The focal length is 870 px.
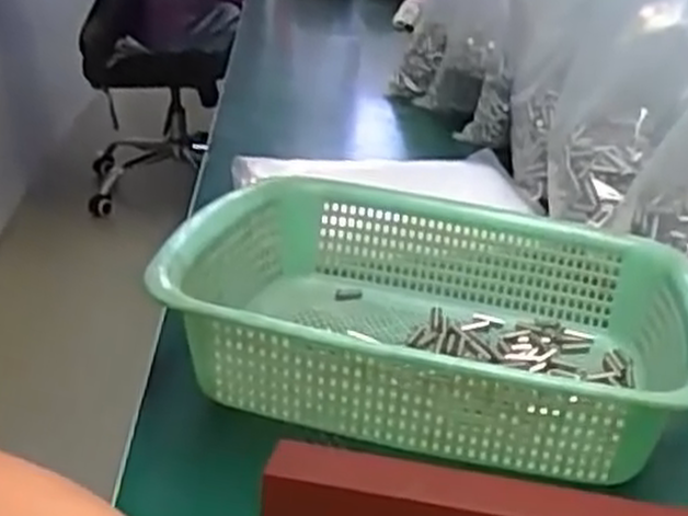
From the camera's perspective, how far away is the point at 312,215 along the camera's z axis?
1.997 feet

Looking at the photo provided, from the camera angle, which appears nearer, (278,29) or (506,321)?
(506,321)

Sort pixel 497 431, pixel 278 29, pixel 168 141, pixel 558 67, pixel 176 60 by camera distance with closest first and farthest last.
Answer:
pixel 497 431, pixel 558 67, pixel 278 29, pixel 176 60, pixel 168 141

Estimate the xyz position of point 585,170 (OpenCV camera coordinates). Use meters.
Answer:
(0.196, -0.071, 0.694)

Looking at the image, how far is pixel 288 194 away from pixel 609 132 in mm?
306

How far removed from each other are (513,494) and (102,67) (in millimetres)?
2308

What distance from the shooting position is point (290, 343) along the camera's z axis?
421 mm

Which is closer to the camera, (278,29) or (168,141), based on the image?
(278,29)

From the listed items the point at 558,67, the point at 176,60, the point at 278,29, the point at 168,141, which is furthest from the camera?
the point at 168,141

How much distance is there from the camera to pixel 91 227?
2600 millimetres

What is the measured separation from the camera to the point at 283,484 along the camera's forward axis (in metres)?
0.39

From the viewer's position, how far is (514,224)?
58.2 cm

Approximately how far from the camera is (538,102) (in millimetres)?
822

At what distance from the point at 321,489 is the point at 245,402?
0.09 metres

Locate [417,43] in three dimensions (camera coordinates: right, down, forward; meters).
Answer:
(0.093, -0.263, 1.088)

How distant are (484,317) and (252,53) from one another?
1016 mm

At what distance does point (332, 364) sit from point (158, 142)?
235.8 cm

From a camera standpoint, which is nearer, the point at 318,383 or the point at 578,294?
the point at 318,383

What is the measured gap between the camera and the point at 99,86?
246.3 cm

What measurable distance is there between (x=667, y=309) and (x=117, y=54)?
2131 millimetres

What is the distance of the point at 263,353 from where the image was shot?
0.43m

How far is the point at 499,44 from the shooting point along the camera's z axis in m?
0.96

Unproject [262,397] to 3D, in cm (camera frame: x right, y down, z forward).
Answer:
(-4.1, 7.2, 44.8)
